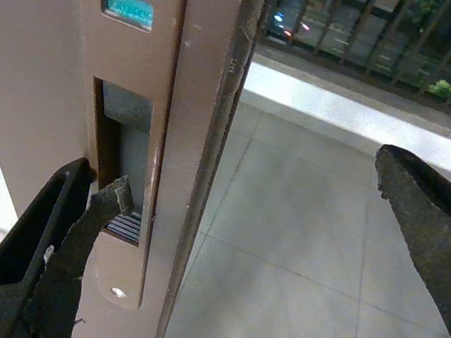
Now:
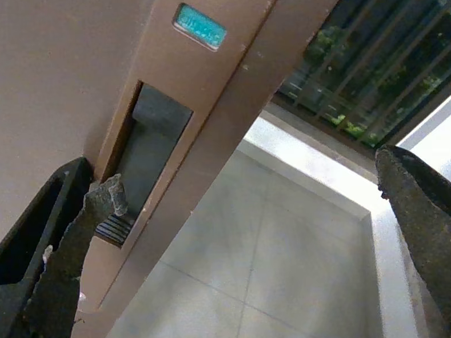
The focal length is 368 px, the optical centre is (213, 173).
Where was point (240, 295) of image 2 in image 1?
[353, 290]
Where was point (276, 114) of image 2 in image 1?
[371, 95]
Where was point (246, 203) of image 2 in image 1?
[348, 193]
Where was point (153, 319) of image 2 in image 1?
[266, 318]
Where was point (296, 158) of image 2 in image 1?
[400, 138]
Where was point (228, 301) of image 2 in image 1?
[340, 297]
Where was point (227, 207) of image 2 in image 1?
[328, 199]
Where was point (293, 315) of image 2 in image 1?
[414, 311]
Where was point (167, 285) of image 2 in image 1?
[276, 283]
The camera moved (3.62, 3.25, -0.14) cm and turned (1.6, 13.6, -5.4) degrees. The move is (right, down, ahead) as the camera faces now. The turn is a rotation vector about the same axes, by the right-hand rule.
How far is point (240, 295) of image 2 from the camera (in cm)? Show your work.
In image 1: (353, 290)
Lens distortion: small
With the camera's turn undone = (353, 290) rotated by (-1.6, -13.6, 5.4) degrees = (249, 303)
Parallax in x = 249 - 240 = 9 px, too small to triangulate
Depth by eye: about 133.9 cm
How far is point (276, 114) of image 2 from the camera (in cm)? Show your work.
In image 1: (371, 95)
Lens distortion: small
With the camera's turn undone = (371, 95) rotated by (-1.6, -13.6, 5.4) degrees = (281, 121)
Parallax in y = 121 - 114 = 7 px, too small to triangulate
Depth by eye: about 178.4 cm
